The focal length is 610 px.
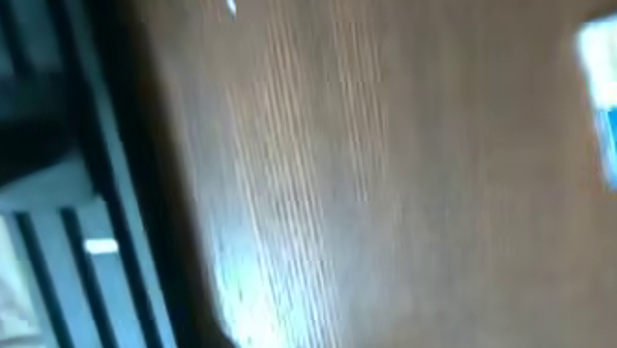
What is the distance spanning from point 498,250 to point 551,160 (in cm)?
3.7

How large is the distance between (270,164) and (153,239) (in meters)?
0.052

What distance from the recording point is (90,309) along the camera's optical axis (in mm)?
243

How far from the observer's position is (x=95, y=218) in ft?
0.762

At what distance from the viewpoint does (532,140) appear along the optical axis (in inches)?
7.94

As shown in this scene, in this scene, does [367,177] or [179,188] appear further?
[179,188]

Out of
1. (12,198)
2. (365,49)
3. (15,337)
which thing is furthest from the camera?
(15,337)

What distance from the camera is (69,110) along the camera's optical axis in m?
0.222

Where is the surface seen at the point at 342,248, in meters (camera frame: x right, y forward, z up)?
(0.014, 0.230, -0.029)

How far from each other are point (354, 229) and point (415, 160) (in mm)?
35

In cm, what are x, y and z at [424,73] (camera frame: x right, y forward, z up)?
(4.0, 20.7, 3.4)

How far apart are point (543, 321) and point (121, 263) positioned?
0.161m

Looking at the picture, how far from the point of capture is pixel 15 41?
224 millimetres

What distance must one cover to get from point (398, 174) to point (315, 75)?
0.045 meters

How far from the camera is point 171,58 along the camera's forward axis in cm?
23.0

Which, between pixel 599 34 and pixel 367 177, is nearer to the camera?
pixel 599 34

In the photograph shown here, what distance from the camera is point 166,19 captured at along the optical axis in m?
0.227

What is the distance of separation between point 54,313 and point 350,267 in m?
0.121

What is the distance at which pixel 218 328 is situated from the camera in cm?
25.3

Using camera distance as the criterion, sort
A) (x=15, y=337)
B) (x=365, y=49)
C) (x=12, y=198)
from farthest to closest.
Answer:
(x=15, y=337)
(x=12, y=198)
(x=365, y=49)

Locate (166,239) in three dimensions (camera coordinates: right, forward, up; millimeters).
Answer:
(-54, 241, -26)

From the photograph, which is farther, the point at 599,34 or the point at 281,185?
the point at 281,185

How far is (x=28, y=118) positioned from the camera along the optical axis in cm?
22.5
